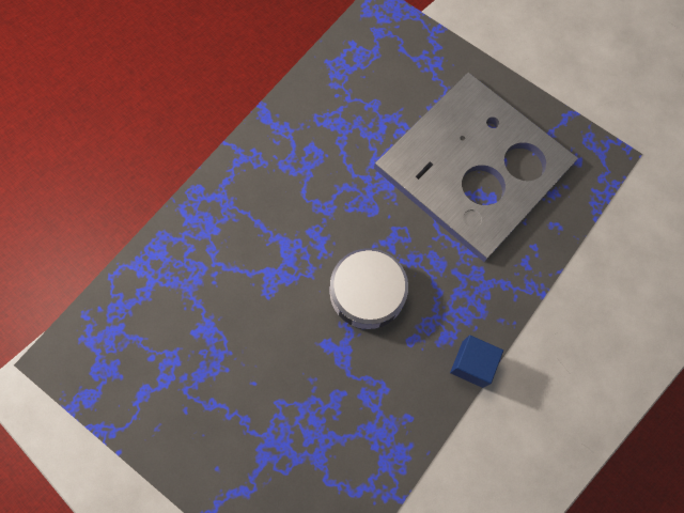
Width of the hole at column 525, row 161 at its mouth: 5.1 centimeters
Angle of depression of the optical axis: 72°
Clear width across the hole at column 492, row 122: 1.6 centimeters
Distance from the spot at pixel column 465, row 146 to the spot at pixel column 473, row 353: 25.3 centimeters
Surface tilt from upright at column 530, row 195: 90°
